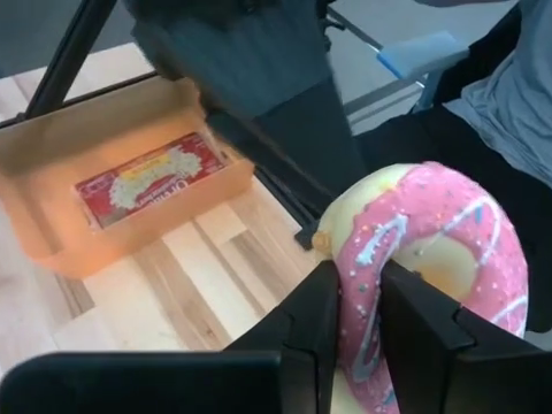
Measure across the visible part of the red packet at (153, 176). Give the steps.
Real span ≈ 16.5 cm
Opposite edges: (85, 208), (212, 150)
Apparent span = √((212 - 85)² + (208 - 150)²) = 140 px
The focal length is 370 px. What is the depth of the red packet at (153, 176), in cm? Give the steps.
Distance = focal length · real span / apparent span = 370 · 16.5 / 140 = 43.6 cm
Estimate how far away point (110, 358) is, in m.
0.035
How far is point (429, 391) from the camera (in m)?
0.066
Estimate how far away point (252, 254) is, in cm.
44.0
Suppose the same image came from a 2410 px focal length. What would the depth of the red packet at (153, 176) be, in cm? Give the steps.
Distance = focal length · real span / apparent span = 2410 · 16.5 / 140 = 284.0 cm
